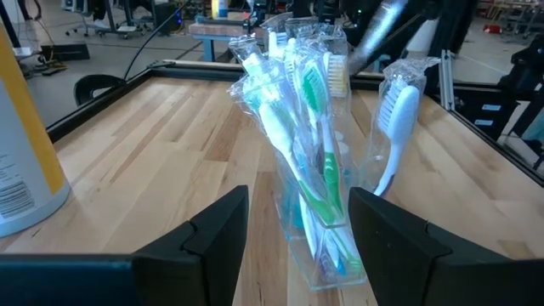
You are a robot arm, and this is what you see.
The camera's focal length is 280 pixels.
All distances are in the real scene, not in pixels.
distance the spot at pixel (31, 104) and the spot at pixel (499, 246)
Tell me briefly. Around 48.9 cm, point to point.
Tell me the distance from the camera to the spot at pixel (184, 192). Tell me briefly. Around 31.9 cm.
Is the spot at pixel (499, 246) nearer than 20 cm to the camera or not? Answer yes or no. no
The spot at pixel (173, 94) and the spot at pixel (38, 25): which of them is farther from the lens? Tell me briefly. It would be the spot at pixel (38, 25).
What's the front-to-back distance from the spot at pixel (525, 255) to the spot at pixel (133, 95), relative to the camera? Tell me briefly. 29.6 cm behind.
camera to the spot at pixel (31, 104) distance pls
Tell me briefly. It's 27.6 cm away.
